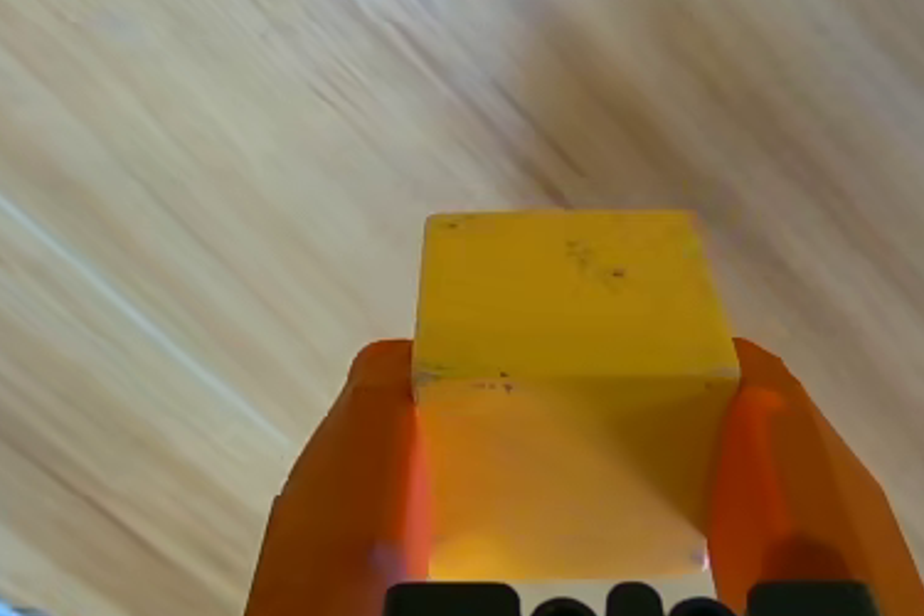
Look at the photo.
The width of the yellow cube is 3.9 cm.
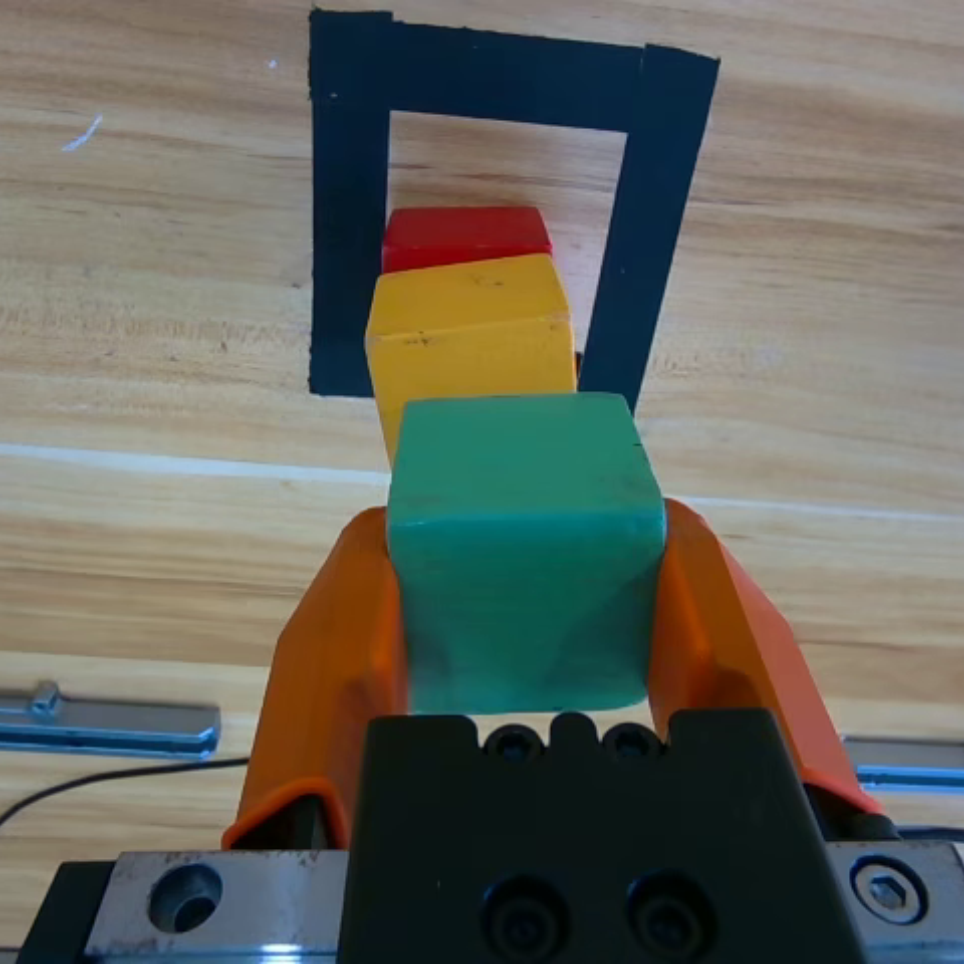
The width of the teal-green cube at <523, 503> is 4.0 cm.
